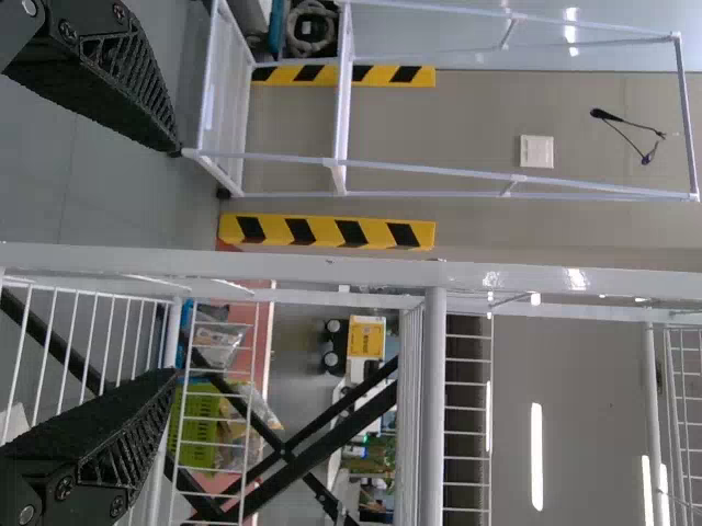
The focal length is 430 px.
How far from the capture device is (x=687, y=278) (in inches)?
9.76

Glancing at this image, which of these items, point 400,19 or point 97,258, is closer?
point 97,258

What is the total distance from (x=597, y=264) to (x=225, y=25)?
1684 millimetres

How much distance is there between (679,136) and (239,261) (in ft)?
6.016

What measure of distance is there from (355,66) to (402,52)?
0.194m

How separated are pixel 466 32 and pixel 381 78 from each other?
39.8 centimetres

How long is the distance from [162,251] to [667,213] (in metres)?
1.727

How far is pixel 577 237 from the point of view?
1492 mm

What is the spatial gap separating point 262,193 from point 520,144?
96.6cm

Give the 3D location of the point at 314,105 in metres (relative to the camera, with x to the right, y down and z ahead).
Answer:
(-0.140, -0.598, 1.678)

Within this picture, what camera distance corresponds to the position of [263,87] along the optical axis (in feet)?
5.622

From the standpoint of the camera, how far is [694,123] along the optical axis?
60.62 inches

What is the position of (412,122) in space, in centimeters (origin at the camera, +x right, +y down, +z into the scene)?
(23.7, -51.8, 162.9)

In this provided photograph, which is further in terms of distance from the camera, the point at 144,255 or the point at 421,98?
the point at 421,98

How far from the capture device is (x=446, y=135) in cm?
160.5

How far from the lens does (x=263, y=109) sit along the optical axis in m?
1.694

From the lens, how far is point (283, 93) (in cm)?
169.9

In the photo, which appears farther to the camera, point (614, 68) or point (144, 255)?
point (614, 68)

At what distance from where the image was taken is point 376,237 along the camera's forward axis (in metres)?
1.564

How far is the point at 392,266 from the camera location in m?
0.254

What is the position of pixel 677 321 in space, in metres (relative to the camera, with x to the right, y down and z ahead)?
(0.366, 0.071, 0.477)
